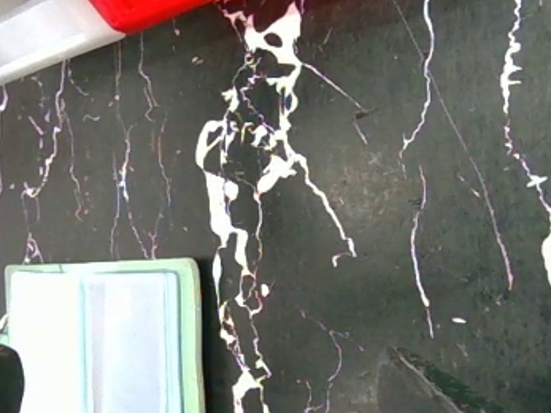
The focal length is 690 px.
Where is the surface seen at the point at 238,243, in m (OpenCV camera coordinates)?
(-0.015, 0.015, 0.276)

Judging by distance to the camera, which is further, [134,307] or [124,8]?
[134,307]

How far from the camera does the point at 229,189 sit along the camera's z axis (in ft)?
0.921

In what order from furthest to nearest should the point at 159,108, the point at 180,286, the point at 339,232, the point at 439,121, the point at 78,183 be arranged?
the point at 78,183 > the point at 159,108 > the point at 180,286 > the point at 339,232 > the point at 439,121

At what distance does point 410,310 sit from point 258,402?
0.078m

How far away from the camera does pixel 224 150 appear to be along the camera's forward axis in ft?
0.930

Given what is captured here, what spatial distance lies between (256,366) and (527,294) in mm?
110

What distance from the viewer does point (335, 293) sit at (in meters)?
0.245

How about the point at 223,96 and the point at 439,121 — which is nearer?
the point at 439,121

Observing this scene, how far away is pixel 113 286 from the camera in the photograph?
313 mm

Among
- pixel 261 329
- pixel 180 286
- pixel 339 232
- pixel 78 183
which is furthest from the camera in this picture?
pixel 78 183

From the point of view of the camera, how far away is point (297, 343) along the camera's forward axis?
0.836 ft

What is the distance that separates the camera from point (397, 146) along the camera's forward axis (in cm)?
23.2

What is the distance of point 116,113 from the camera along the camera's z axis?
0.330 meters

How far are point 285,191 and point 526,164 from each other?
8.9 cm

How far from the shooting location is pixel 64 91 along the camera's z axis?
1.183 ft

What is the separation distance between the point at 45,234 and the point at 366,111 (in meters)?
0.207

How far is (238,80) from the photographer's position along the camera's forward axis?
28.0 cm

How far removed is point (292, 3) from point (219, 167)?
0.225 feet

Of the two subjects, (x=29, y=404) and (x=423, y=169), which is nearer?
(x=423, y=169)

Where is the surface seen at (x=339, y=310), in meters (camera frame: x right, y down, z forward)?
(0.022, 0.037, 0.244)

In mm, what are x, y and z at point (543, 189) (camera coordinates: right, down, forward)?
(75, -4, 201)

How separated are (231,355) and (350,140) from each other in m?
0.099
